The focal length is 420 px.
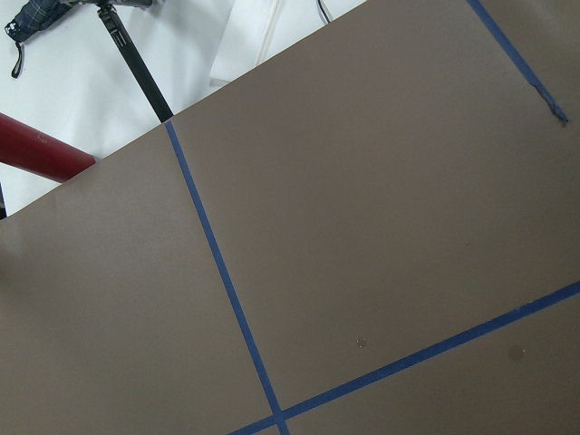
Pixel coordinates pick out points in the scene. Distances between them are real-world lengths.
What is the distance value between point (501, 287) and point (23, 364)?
1.968ft

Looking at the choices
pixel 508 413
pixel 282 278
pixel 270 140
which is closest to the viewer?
pixel 508 413

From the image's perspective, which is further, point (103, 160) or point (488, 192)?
point (103, 160)

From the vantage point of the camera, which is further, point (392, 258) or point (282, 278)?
point (282, 278)

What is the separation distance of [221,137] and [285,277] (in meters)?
0.202

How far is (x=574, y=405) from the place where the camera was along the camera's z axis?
0.382 metres

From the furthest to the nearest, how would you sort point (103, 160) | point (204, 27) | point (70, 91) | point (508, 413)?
point (70, 91) > point (204, 27) > point (103, 160) > point (508, 413)

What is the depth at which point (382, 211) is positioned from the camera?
46.7cm

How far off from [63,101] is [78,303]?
41.7cm

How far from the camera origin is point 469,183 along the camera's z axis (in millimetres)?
446

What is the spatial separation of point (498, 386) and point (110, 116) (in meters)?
0.700

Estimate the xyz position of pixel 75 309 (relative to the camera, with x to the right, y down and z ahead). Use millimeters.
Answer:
(-284, 118, 557)

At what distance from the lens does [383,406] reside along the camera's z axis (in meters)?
0.428

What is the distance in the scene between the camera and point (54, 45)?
814mm

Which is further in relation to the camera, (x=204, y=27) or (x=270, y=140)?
(x=204, y=27)

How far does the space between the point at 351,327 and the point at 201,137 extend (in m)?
0.306

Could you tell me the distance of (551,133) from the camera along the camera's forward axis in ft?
1.419

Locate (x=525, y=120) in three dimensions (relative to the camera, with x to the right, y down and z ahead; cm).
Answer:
(24.7, -10.5, 44.2)

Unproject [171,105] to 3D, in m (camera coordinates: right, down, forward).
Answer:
(-0.198, -0.191, 0.703)

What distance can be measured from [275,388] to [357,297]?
0.440 feet

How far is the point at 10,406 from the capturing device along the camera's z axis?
0.555 m

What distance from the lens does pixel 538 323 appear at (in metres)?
0.403

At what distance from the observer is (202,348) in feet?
1.628
